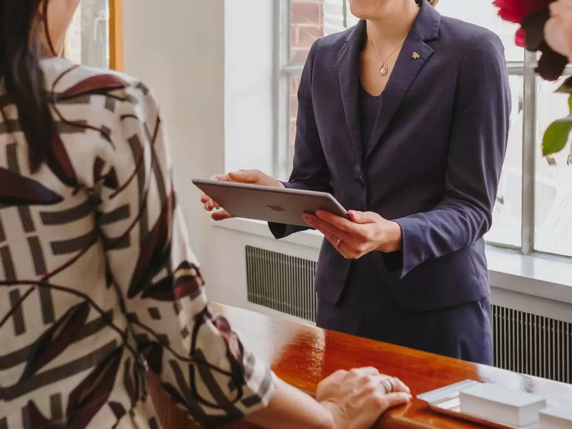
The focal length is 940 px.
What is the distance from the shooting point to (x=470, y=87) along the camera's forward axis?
2.16 meters

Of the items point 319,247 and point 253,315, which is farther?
point 319,247

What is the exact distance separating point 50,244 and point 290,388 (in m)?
0.40

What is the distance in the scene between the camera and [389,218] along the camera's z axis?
88.3 inches

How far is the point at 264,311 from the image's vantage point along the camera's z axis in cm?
427

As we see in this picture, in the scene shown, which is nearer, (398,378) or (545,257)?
(398,378)

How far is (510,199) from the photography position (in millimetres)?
3506

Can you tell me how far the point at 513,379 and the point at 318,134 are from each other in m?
1.02

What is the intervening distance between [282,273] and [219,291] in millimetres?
574

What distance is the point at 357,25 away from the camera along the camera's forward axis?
2453 millimetres

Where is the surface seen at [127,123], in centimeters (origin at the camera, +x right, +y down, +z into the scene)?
(-17, -10, 99)

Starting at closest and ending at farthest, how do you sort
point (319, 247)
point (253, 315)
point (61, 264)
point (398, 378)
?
point (61, 264) → point (398, 378) → point (253, 315) → point (319, 247)

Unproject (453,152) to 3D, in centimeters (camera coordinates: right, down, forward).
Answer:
(38, -14, 217)

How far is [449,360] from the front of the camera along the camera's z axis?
68.0 inches

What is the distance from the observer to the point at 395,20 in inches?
92.9

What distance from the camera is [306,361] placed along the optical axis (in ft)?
5.70

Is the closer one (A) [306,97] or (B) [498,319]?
(A) [306,97]

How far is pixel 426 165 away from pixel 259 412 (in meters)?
1.15

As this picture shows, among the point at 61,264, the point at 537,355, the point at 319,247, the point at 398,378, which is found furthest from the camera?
the point at 319,247

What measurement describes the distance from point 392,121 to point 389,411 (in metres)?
0.96

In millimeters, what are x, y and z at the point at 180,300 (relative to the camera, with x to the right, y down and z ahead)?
(-117, 96, 1046)

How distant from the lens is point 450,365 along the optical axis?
1.69 metres

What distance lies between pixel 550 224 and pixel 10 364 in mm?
2671
